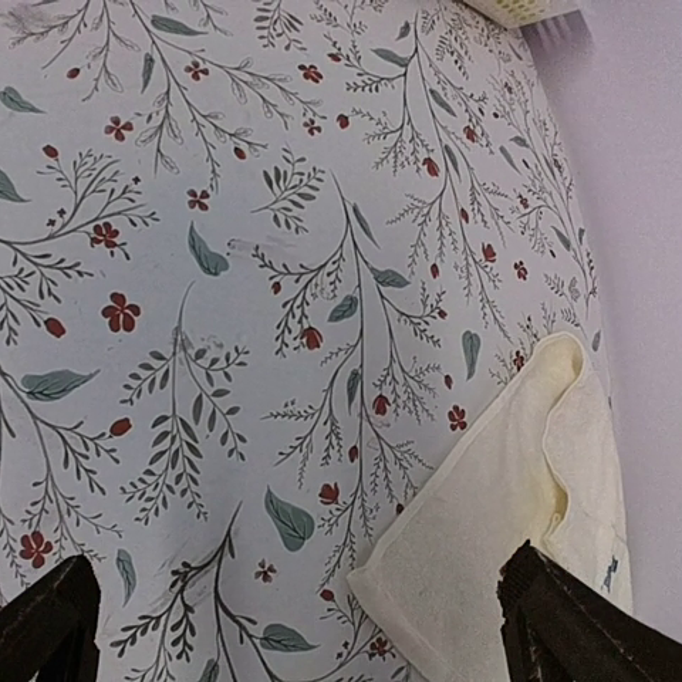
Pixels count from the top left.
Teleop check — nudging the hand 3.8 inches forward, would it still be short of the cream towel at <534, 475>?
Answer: yes
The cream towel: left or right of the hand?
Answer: right
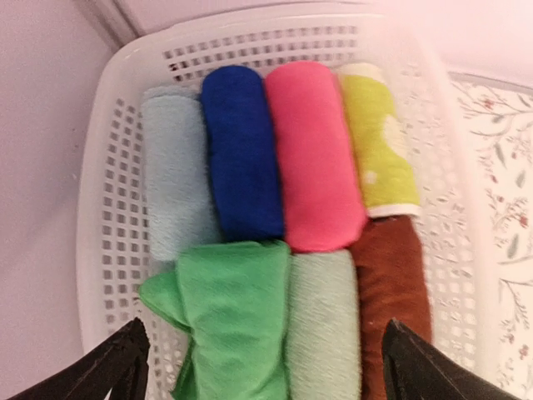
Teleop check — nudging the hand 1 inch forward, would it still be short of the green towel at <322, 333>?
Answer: yes
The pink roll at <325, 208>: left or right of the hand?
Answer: right
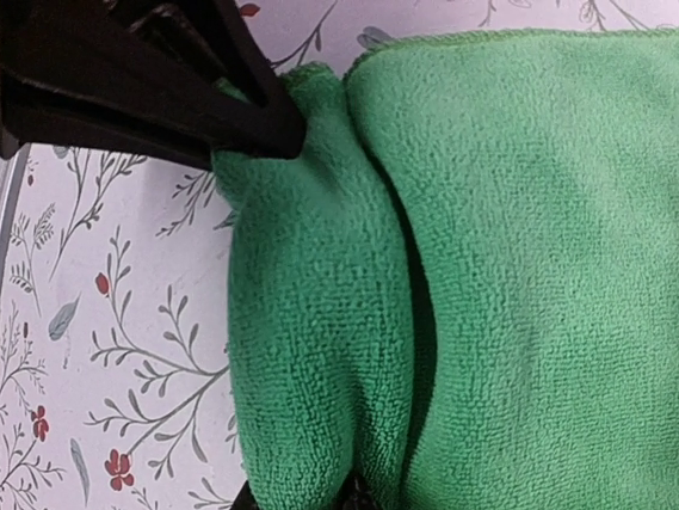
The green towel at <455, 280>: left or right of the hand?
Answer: right
